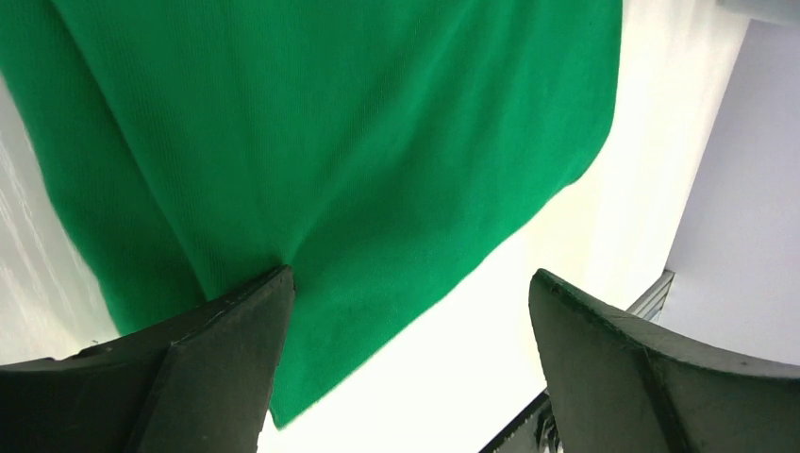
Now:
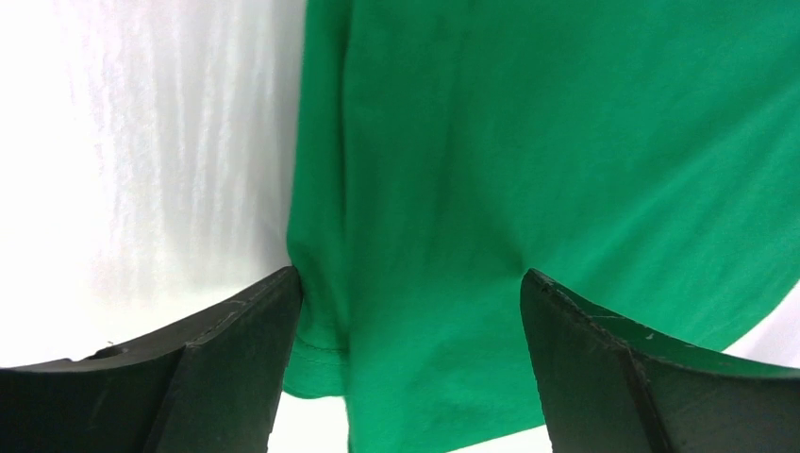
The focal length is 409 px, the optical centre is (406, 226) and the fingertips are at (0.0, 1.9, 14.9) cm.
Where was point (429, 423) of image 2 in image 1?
[330, 335]
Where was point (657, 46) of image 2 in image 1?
out of view
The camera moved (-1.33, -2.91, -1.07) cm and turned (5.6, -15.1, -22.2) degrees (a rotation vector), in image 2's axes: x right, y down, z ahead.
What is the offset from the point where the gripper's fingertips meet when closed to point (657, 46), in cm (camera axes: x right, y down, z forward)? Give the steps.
Same point in image 1: out of view, so can't triangulate
Depth by eye ≈ 13.5 cm
Right of the camera = (x - centre x) × depth / focal length = (657 - 406) × 13.5 / 409 = 8.3 cm
Down from the camera = (y - centre y) × depth / focal length = (46 - 226) × 13.5 / 409 = -5.9 cm
From the fingertips = (right, down, depth) - fingertips = (8.3, -5.9, 13.5) - (0.0, 1.9, 14.9) = (8.3, -7.8, -1.4) cm
Would the fingertips close on that exact spot? no
